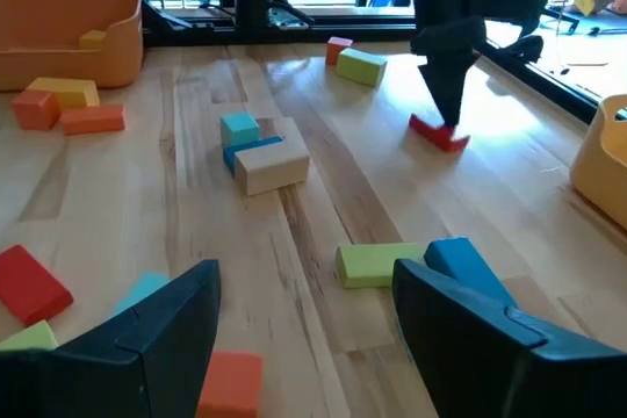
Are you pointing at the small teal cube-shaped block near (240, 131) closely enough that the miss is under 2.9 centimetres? No.
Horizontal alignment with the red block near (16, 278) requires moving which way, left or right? Left.
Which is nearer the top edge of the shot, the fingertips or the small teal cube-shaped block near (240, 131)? The small teal cube-shaped block near (240, 131).
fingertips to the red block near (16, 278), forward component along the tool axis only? Around 11 centimetres.
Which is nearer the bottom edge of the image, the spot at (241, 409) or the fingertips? The spot at (241, 409).
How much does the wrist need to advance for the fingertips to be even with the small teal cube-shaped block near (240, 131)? Around 26 centimetres.
